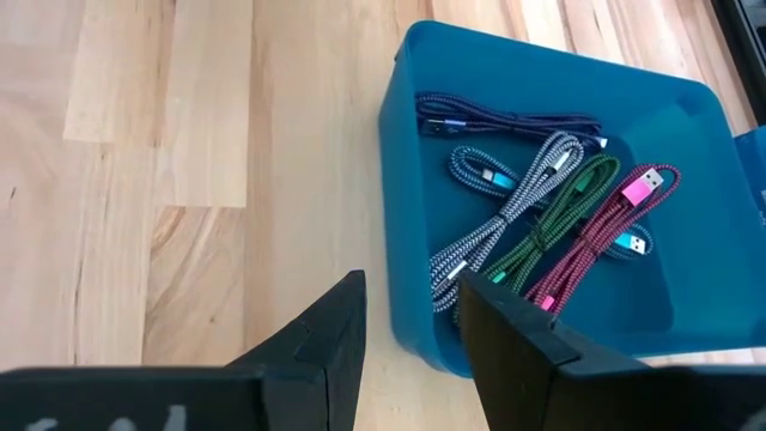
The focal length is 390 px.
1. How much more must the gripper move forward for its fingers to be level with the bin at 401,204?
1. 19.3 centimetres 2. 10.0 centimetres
2. 10.0 centimetres
